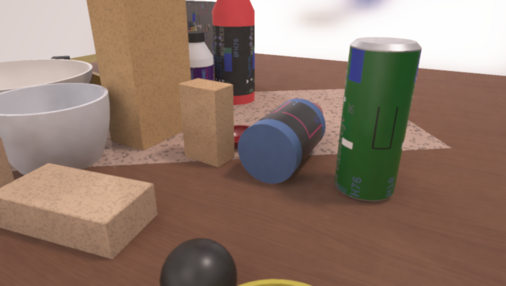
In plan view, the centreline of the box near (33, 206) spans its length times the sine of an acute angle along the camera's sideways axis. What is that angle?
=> 71°.
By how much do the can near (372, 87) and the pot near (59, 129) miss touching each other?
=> 0.232 metres.
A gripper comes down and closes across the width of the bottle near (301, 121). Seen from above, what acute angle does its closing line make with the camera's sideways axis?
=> 27°.
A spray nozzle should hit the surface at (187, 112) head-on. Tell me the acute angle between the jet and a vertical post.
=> 90°.
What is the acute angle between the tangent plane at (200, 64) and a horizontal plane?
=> 90°.
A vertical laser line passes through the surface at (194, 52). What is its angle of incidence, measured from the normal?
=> 59°.
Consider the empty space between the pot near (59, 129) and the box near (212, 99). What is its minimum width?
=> 0.076 metres.
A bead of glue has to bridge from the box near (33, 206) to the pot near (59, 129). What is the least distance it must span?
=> 0.021 metres.
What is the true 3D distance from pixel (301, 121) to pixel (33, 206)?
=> 0.230 metres.
